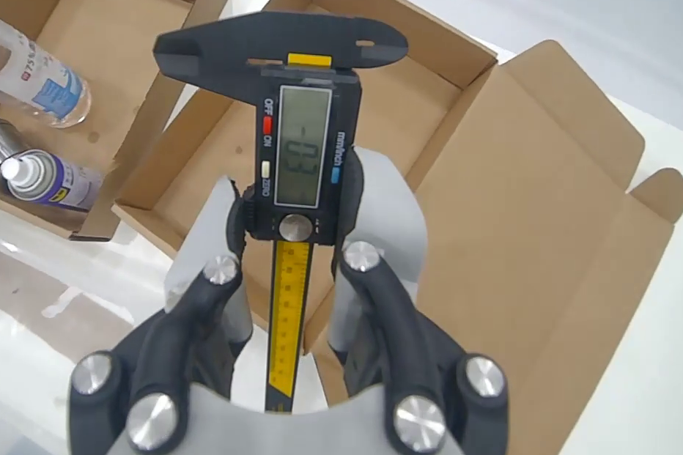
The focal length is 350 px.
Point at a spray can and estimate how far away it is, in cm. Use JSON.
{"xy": [34, 175], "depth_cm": 27.5}
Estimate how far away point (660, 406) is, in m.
0.314
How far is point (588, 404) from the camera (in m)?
0.319
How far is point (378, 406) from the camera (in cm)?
6.0
